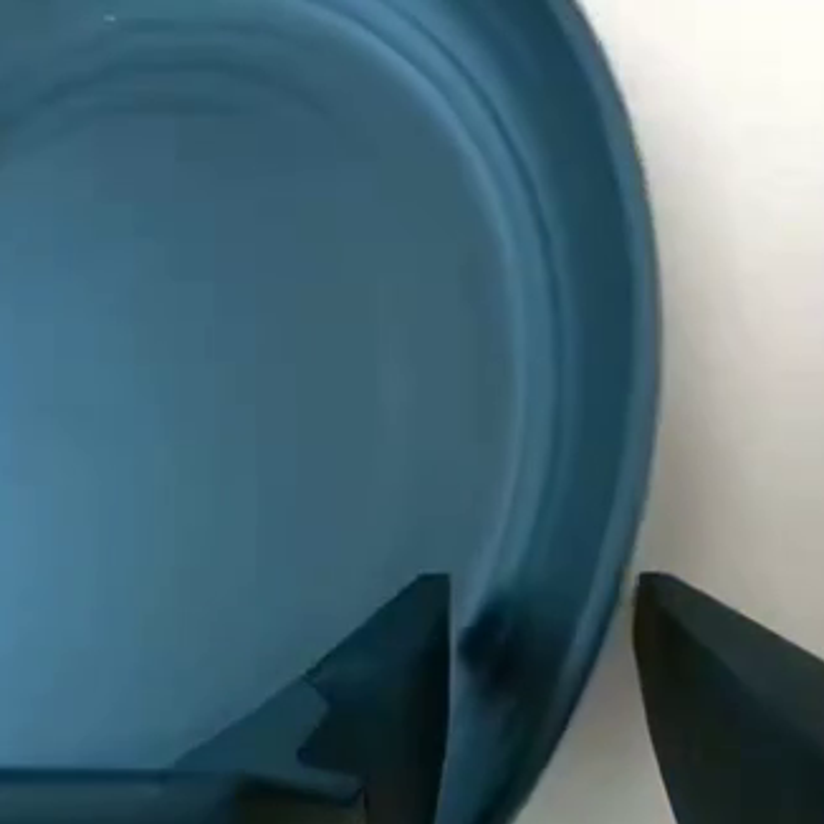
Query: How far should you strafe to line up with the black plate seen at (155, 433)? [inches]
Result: 2.6 inches to the left
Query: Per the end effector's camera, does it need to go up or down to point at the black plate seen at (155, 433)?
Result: Up
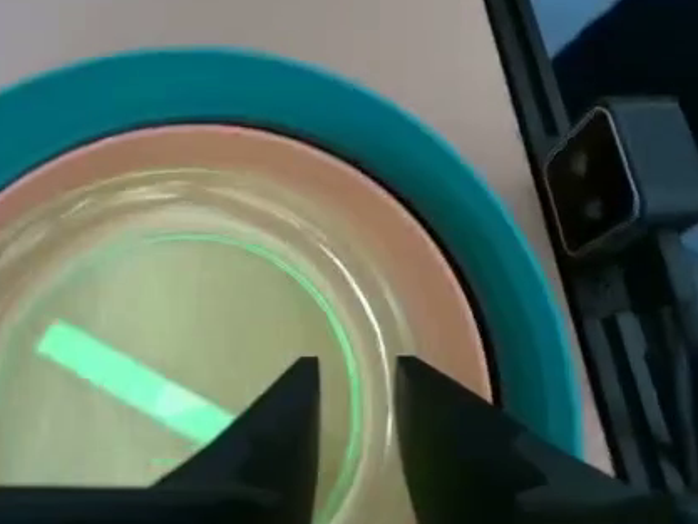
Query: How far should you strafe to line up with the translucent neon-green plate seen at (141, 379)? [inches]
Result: 2.7 inches to the left
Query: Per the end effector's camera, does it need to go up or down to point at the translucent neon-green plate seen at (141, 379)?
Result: Down
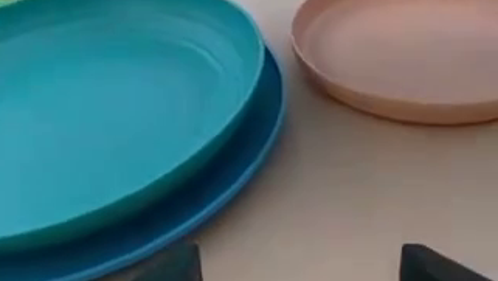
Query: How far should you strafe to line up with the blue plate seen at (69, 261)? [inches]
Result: 3.6 inches to the left
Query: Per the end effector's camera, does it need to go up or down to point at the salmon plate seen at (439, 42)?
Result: Up
